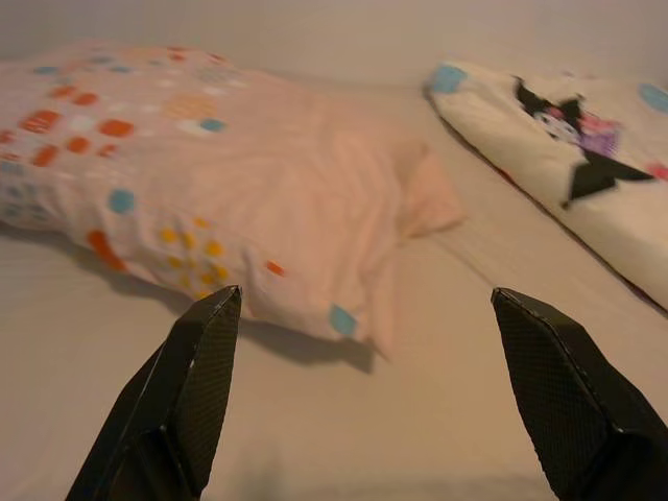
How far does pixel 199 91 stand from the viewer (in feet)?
1.61

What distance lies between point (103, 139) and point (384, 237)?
0.30m

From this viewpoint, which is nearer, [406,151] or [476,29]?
[406,151]

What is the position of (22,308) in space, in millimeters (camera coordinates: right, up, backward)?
(-340, -63, -462)

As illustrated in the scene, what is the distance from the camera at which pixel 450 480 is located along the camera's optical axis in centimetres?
40.2

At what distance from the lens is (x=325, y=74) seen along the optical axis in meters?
0.95

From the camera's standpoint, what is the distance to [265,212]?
15.42 inches

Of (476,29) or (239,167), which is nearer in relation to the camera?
(239,167)

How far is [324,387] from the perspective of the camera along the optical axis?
431mm

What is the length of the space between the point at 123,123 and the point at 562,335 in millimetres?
469

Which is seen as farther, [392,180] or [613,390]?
[392,180]

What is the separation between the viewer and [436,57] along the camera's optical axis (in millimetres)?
941

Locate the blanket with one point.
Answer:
[564, 157]

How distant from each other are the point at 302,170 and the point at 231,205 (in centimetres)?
8.3

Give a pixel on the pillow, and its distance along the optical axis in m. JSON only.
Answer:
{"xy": [210, 177], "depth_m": 0.400}

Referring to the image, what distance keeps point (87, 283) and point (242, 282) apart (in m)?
0.23

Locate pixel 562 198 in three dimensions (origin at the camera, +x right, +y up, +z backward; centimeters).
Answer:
(39.1, 8.9, -72.3)

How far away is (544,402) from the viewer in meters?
0.09

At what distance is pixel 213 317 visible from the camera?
0.09 m
